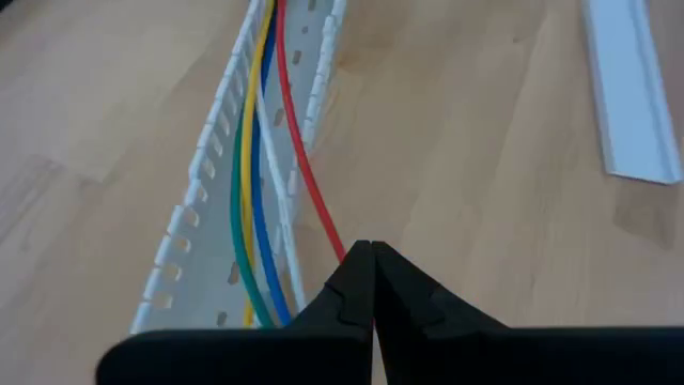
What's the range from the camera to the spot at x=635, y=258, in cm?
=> Its depth is about 22.9 cm.
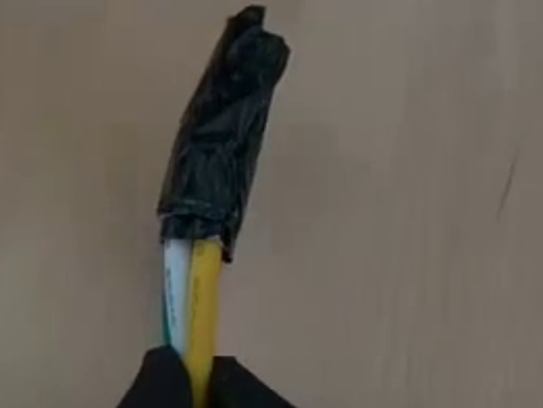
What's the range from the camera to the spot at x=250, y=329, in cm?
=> Its depth is about 13.2 cm.
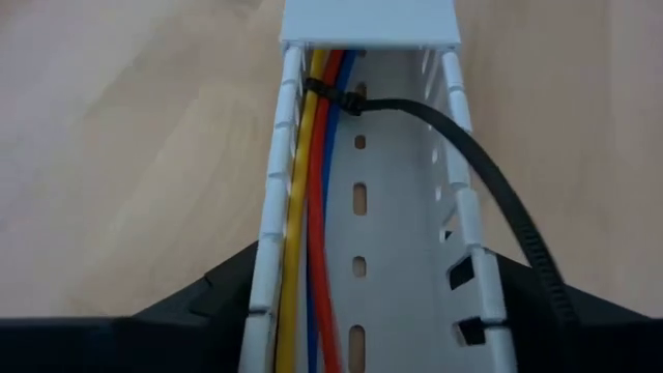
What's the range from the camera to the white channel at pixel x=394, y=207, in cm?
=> Its depth is about 12.3 cm.
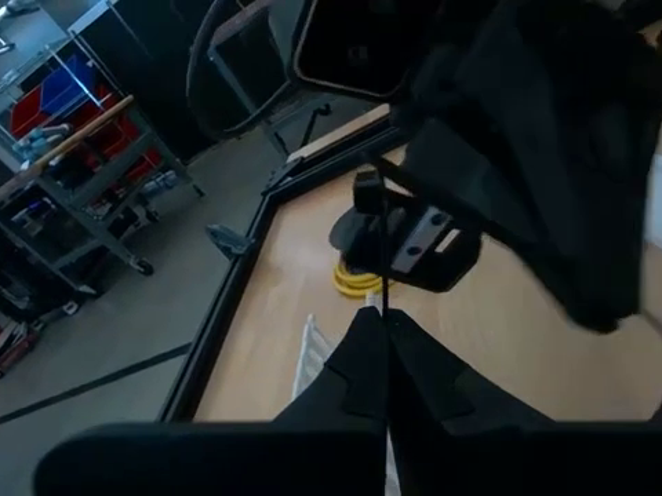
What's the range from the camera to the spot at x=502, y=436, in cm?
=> Its depth is about 4.5 cm.
